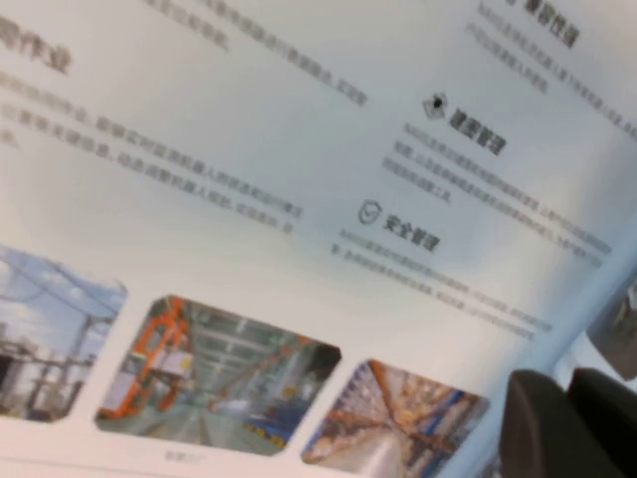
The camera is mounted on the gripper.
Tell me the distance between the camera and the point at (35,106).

Seen from the camera, the point at (35,106) lies at a depth of 126 millimeters.

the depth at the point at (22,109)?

The point at (22,109) has a depth from the camera of 129 millimeters.

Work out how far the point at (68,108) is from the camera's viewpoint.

The camera is separated from the point at (68,108) by 128 millimeters.

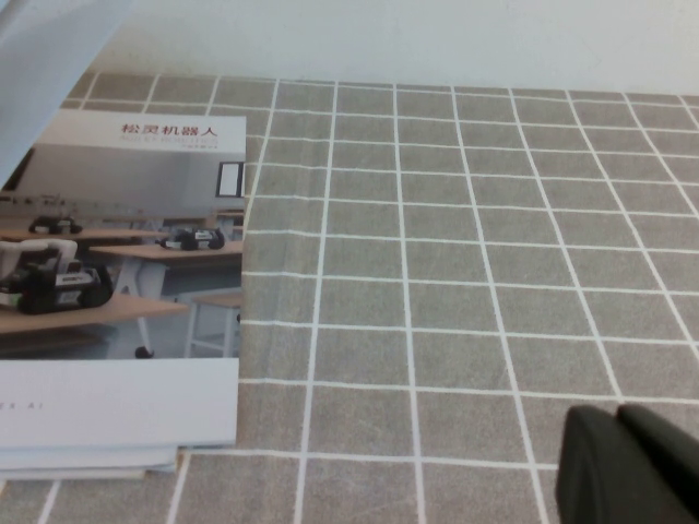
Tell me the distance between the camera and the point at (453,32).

Seen from the camera, the point at (453,32) lies at a depth of 517 millimeters.

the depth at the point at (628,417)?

The point at (628,417) has a depth from the camera of 108 millimeters.

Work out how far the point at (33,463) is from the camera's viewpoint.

The camera is separated from the point at (33,463) by 267 millimeters.

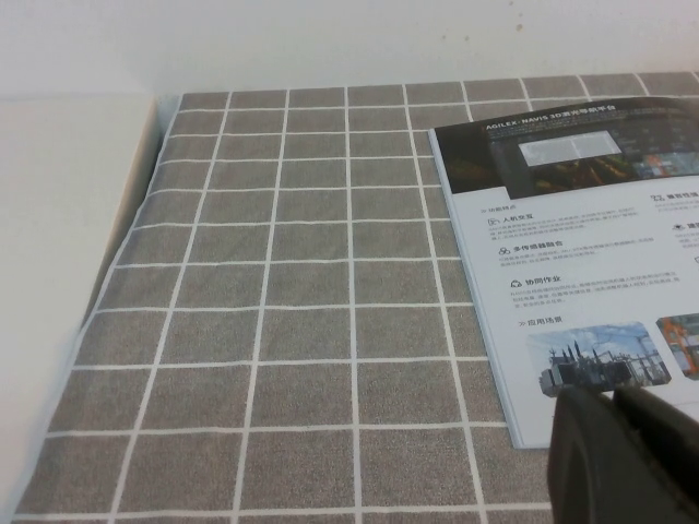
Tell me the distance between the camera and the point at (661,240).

Seen from the camera, the point at (661,240) lies at a depth of 373 millimeters.

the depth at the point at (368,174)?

The point at (368,174) has a depth from the camera of 455 millimeters.

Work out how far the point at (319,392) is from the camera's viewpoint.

The camera is separated from the point at (319,392) by 307 millimeters.

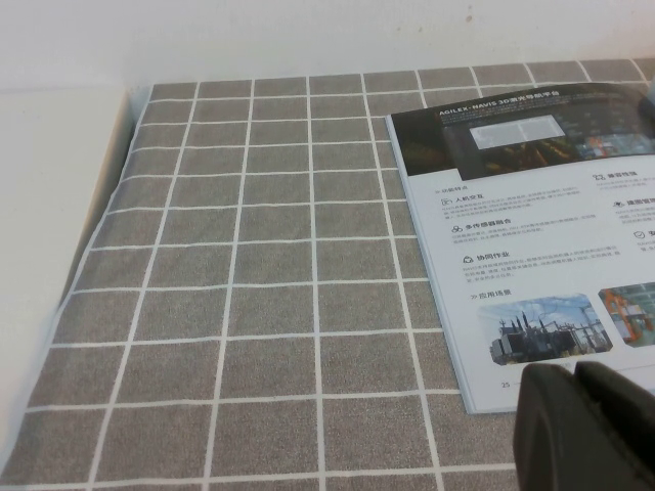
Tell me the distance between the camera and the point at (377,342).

Seen from the camera, the point at (377,342) lies at a depth of 316 millimeters.

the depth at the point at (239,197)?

The point at (239,197) has a depth from the camera of 418 millimeters.

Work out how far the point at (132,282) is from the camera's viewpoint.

The camera is separated from the point at (132,282) by 355 millimeters.

